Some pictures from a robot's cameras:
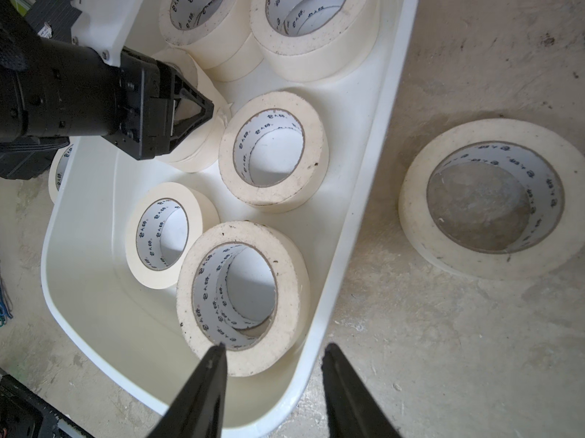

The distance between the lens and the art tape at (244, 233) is 20.3 cm.
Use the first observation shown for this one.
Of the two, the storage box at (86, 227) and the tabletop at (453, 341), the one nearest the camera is the tabletop.
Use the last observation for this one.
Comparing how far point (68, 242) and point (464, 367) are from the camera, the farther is point (68, 242).
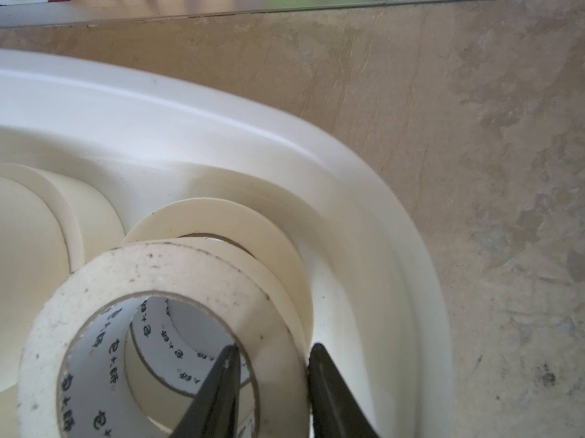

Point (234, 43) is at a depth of 18.1 cm.
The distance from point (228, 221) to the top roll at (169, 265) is 4.2 cm.
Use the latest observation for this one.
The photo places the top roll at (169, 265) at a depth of 9.0 cm.
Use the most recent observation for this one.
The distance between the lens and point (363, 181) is 7.8 cm.
